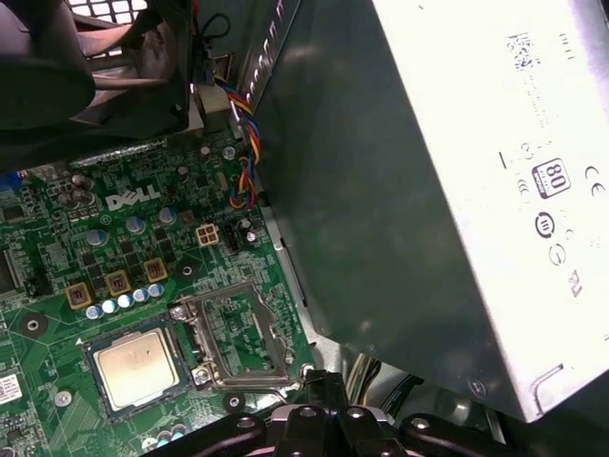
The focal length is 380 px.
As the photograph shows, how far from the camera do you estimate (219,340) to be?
20.4 cm

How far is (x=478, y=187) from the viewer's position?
0.296ft

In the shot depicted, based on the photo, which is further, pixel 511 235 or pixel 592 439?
pixel 592 439

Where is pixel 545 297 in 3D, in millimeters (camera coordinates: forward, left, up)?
(92, -60, -16)

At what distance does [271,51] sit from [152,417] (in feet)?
0.600

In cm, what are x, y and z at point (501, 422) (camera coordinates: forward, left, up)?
(25.2, -13.3, -12.8)

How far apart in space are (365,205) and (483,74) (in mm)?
49

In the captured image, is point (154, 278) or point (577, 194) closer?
point (577, 194)

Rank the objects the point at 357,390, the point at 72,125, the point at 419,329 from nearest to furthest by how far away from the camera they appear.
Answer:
the point at 419,329 → the point at 72,125 → the point at 357,390

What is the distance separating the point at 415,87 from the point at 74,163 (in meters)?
0.178

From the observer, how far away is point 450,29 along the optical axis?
9.3cm

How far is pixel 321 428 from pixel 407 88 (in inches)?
3.42

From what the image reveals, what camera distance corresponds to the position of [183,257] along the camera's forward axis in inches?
8.02

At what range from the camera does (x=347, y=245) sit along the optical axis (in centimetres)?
14.7

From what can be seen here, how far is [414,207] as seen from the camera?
0.100 metres

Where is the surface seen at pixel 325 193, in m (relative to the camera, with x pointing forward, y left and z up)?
(0.149, -0.008, 0.016)

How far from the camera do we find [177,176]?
207 mm

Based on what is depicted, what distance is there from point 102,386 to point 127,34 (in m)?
0.159

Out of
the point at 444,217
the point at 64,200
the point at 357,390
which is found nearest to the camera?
the point at 444,217

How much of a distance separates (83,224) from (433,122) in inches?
7.00

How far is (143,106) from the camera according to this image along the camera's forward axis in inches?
5.61

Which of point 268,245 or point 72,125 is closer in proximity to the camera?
point 72,125

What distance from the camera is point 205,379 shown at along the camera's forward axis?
19.8cm
